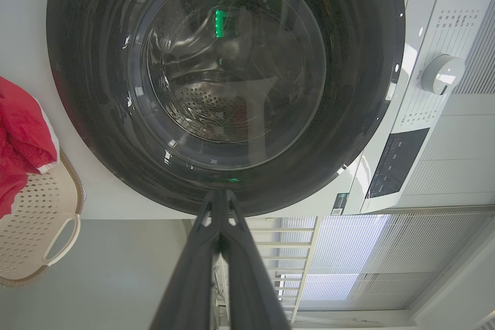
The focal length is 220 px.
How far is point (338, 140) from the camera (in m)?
0.34
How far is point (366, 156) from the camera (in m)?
0.41
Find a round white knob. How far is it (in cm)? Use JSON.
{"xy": [444, 70], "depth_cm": 30.4}
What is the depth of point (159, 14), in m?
0.31
